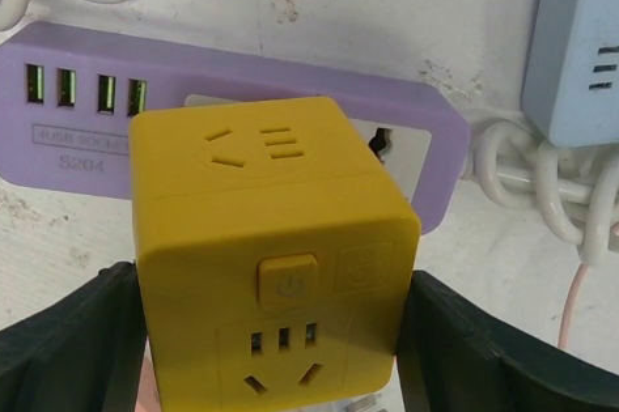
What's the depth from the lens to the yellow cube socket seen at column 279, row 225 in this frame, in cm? The depth is 11.1cm.
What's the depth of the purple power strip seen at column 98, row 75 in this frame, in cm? The depth is 17.6cm.
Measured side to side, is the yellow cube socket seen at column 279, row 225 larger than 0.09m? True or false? false
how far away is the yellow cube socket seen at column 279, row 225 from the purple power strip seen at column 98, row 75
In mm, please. It's about 96mm.
